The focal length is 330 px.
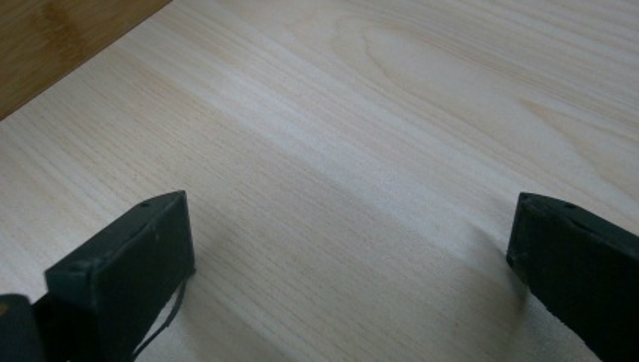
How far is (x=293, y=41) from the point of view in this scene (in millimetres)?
140

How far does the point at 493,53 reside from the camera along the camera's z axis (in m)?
0.135

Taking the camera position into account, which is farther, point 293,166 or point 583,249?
point 293,166

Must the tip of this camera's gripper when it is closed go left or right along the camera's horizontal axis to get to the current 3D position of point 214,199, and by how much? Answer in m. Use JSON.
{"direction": "left", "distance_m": 0.043}

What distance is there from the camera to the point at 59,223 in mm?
104

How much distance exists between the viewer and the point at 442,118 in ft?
0.395

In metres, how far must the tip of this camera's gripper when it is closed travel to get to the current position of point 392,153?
0.023

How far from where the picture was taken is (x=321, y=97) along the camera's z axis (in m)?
0.125

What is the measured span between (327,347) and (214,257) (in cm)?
4.1

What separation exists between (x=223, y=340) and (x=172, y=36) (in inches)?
4.92

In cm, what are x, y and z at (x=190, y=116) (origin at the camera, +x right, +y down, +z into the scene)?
(-4.8, -2.4, 12.2)

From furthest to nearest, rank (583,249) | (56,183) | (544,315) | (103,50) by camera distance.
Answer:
(103,50) > (56,183) > (544,315) > (583,249)

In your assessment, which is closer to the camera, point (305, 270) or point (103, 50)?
point (305, 270)

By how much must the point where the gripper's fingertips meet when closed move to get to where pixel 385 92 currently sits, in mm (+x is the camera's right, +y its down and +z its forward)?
(17, -40, 14)

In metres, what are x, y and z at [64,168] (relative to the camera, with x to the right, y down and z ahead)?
(-0.089, -0.004, 0.113)

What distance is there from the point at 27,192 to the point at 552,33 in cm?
21.1

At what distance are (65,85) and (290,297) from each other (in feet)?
0.406

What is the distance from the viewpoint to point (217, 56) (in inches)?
5.36

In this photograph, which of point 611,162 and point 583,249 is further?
point 611,162

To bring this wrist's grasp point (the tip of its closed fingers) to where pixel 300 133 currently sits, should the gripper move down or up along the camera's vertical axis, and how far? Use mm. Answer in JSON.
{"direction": "up", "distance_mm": 23}

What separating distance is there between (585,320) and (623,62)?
0.411 ft

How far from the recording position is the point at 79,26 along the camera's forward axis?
0.428 ft

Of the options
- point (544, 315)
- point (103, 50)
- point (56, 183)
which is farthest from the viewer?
point (103, 50)

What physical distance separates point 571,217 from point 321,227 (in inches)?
2.45

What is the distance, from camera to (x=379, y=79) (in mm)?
129

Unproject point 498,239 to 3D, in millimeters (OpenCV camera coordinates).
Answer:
(55, 18, 99)

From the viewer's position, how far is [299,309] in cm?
9.1
